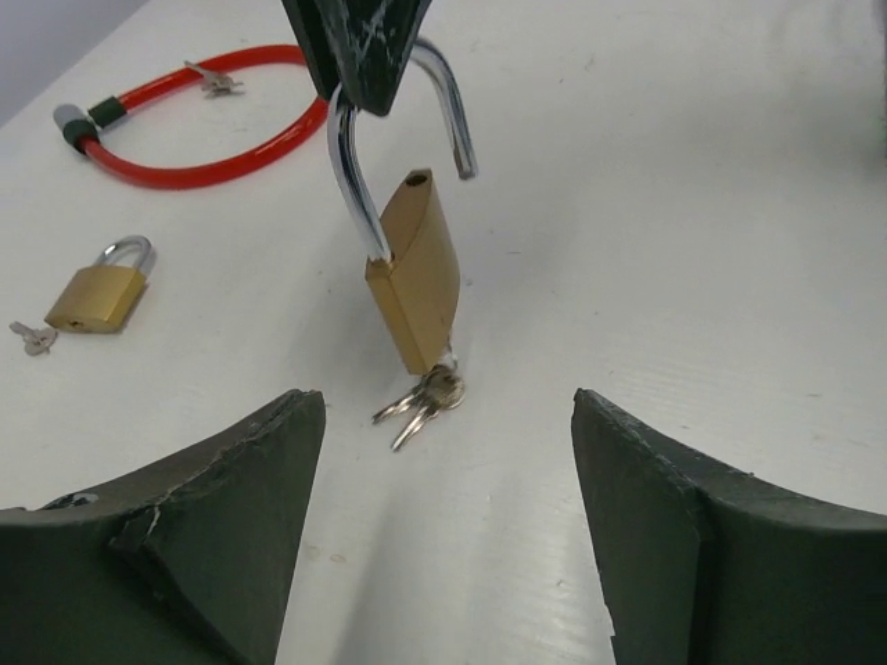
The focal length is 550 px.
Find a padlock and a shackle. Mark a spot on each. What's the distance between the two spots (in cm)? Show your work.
Padlock: pixel (97, 301), depth ≈ 31.5 cm
Shackle: pixel (426, 56), depth ≈ 16.1 cm
Difference across the image ≈ 20.7 cm
Depth difference = 31.5 - 16.1 = 15.4 cm
Total distance = √(difference across the image² + depth difference²) = √(20.7² + 15.4²) = 25.8 cm
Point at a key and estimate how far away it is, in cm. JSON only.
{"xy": [38, 340], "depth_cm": 32.3}
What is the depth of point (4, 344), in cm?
33.4
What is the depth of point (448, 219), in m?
0.312
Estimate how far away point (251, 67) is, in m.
0.471
